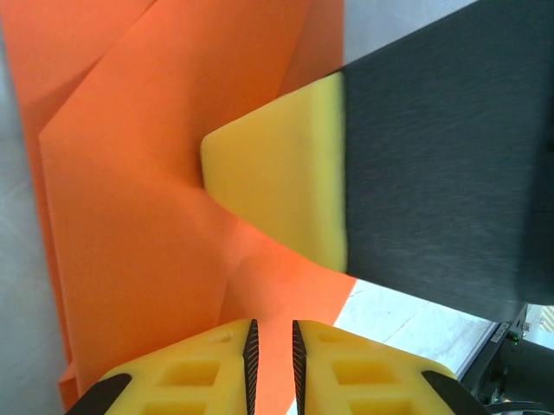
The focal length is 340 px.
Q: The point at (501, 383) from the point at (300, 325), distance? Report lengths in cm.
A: Approximately 35.0 cm
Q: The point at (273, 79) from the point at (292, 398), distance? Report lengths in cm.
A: Approximately 11.0 cm
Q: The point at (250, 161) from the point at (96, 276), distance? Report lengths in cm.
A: Approximately 4.0 cm
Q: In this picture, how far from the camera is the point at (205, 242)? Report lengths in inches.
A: Approximately 3.4 in
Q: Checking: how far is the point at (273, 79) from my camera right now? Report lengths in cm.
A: Approximately 9.5 cm
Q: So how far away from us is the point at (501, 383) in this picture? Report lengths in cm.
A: Approximately 32.3 cm
